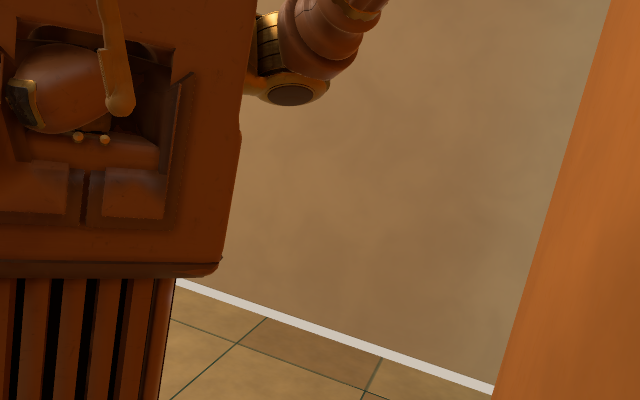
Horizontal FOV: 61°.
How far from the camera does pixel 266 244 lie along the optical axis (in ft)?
8.214

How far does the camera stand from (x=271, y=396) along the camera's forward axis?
1.885m

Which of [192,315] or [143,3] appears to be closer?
[143,3]

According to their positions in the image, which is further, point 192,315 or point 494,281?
point 192,315

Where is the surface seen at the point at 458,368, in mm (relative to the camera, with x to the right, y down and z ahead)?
(590, 718, 2294)

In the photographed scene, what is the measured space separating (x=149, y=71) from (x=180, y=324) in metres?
1.813

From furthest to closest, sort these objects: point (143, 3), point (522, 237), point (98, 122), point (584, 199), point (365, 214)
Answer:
point (365, 214), point (522, 237), point (584, 199), point (98, 122), point (143, 3)

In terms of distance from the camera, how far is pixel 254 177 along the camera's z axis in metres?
2.471

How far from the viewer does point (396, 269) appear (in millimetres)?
2316

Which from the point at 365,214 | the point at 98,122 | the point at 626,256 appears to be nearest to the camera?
the point at 98,122

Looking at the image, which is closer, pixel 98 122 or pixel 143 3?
pixel 143 3

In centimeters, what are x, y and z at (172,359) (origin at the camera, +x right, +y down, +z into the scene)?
(-54.5, 58.9, 198.7)

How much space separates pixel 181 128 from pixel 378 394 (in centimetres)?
170.0

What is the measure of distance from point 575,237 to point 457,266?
1.126 meters

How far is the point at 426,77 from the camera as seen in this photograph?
84.76 inches

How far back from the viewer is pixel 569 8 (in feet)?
6.403

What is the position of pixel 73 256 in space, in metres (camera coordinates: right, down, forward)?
(-0.265, 0.061, 0.579)

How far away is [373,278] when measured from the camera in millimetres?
2357

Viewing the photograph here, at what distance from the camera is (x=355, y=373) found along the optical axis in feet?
7.028

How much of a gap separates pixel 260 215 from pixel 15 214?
1.955 meters

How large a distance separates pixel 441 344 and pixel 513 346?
0.687 meters

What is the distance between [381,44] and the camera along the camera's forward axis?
219.1 centimetres

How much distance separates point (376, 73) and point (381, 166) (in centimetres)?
38.4
